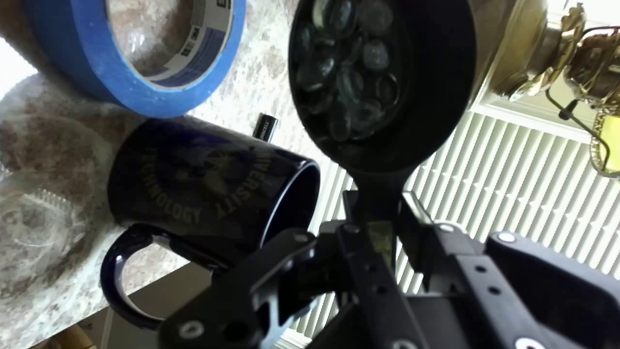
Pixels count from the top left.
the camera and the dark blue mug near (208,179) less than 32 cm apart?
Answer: Yes
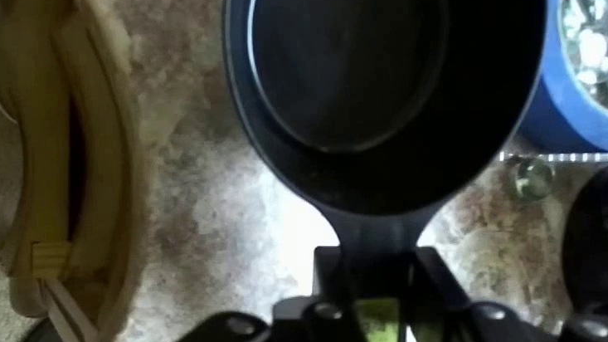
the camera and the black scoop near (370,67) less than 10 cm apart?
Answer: No
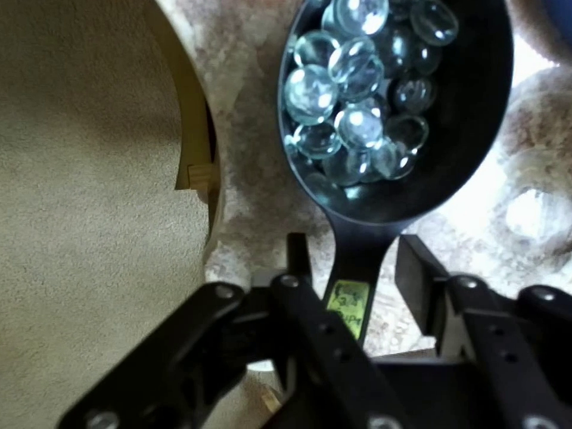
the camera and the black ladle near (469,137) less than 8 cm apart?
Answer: No
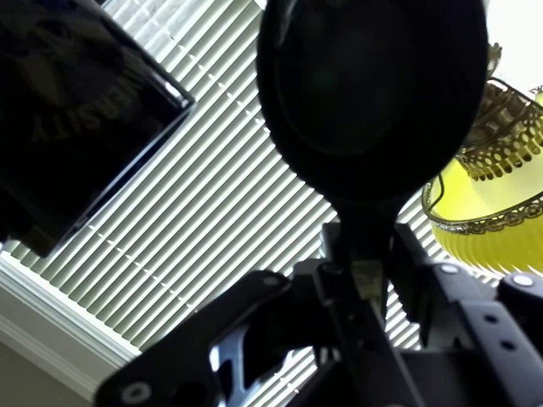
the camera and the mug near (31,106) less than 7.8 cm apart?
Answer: No
